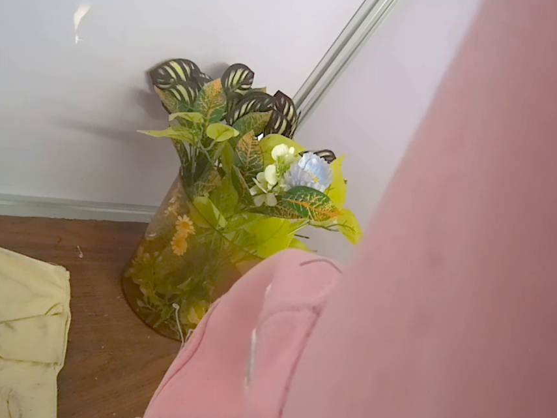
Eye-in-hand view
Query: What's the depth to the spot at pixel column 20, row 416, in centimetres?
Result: I'd say 34.6 centimetres.
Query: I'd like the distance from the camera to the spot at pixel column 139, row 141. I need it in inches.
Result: About 23.6 inches from the camera.
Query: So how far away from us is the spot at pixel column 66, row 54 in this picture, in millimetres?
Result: Depth: 461 millimetres.
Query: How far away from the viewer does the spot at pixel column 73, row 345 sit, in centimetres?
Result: The depth is 44.3 centimetres.
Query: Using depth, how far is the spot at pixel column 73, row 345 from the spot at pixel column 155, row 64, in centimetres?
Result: Around 31.3 centimetres, point to point.
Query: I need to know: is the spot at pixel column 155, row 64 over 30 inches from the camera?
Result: No.
